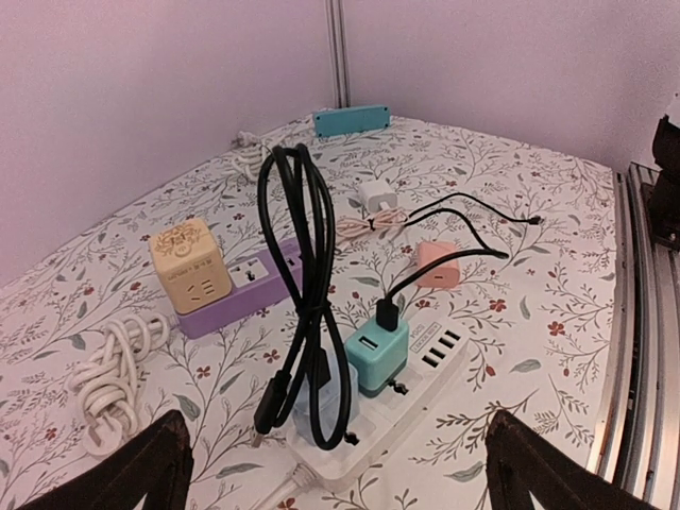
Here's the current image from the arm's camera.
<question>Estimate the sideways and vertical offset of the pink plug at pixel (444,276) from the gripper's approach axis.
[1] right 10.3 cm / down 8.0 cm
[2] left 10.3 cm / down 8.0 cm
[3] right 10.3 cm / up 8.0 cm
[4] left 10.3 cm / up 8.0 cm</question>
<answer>1</answer>
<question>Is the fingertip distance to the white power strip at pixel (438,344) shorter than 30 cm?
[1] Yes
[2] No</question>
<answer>1</answer>
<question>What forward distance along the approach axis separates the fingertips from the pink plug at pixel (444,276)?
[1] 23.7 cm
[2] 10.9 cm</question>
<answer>1</answer>
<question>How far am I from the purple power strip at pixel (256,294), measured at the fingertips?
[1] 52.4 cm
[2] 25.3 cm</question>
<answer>2</answer>
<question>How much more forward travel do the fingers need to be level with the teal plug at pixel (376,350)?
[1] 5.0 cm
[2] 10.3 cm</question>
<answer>2</answer>
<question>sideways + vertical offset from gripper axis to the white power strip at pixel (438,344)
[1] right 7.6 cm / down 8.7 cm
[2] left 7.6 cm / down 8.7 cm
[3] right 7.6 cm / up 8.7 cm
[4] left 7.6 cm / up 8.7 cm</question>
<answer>1</answer>
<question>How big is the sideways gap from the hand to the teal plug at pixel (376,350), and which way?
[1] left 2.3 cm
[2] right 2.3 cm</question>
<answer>2</answer>
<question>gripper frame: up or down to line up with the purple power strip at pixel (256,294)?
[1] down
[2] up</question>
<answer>1</answer>
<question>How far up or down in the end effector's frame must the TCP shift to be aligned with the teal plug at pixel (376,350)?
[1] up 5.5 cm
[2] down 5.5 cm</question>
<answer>2</answer>
